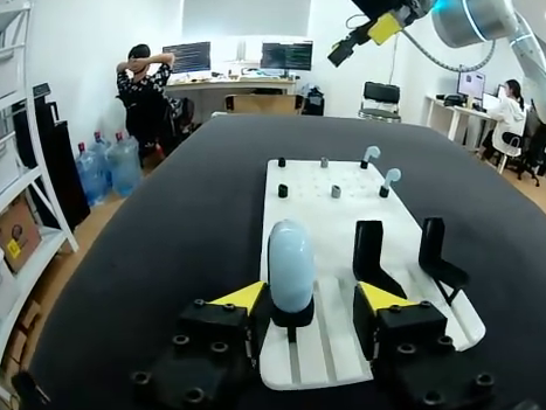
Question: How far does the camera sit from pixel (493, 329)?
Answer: 0.11 meters.

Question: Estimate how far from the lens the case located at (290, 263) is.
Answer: 0.12 meters.

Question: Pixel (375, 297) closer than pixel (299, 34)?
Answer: Yep.

